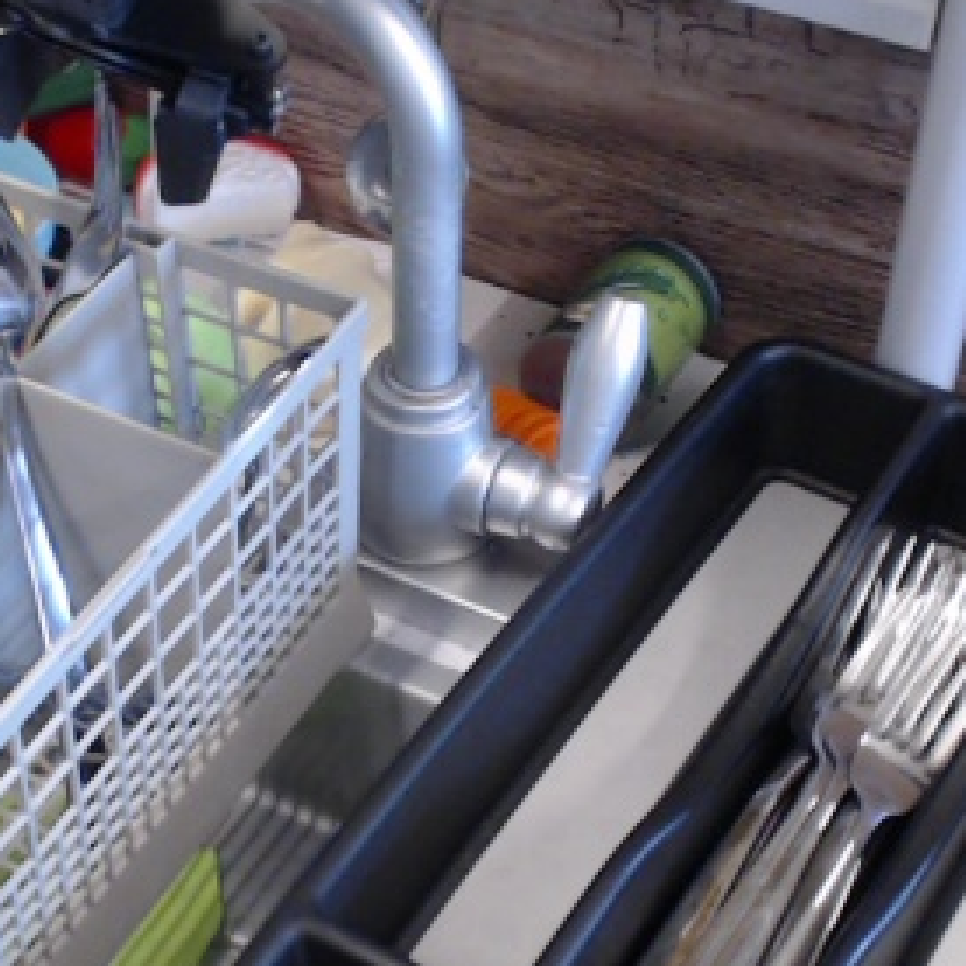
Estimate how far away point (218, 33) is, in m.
0.498
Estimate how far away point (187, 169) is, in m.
0.534
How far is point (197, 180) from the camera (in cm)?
53.8
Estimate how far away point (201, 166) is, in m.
0.529
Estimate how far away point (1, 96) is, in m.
0.557
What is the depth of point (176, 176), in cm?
54.1
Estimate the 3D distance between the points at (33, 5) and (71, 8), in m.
0.011
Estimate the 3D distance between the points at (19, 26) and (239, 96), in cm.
5.8
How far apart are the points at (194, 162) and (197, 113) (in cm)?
2.2
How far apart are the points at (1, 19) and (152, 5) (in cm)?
4.5
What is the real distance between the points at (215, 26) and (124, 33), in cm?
2.1
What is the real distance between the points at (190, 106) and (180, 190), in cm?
4.2
